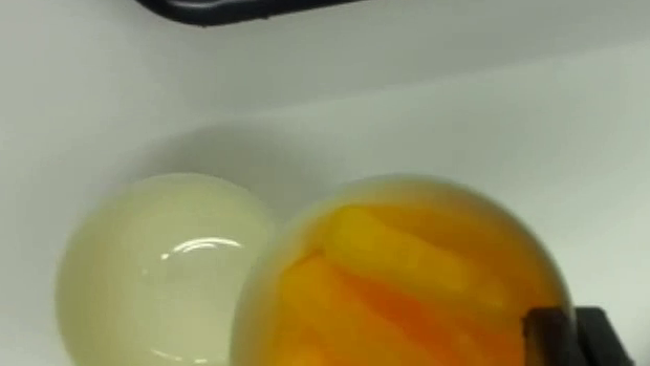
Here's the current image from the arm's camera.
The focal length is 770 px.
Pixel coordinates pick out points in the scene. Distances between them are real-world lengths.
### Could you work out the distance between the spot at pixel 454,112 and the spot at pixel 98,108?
Straight line: 13.0 centimetres.

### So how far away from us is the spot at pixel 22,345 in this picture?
The spot at pixel 22,345 sits about 29.9 centimetres away.

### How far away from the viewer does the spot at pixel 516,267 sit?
The depth is 16.1 centimetres.

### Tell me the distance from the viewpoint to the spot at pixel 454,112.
Looks like 28.6 centimetres.

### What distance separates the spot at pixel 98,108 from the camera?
29.7 centimetres from the camera.

